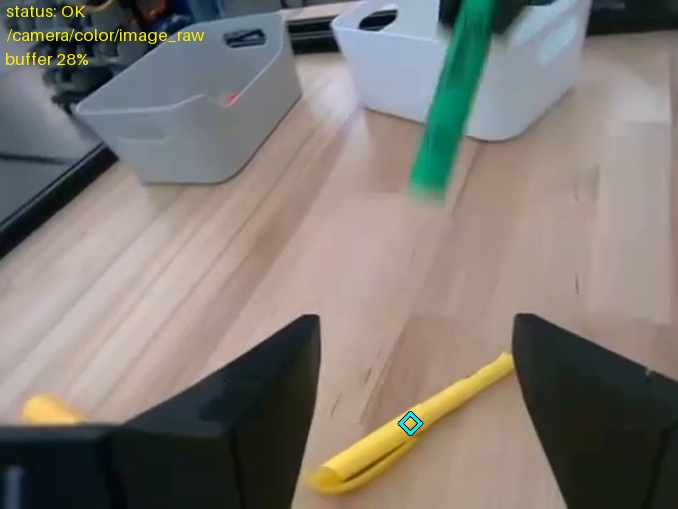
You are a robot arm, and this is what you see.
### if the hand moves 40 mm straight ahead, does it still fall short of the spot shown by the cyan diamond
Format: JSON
{"answer": true}

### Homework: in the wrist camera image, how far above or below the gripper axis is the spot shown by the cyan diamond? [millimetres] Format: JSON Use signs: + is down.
{"down_mm": 89}

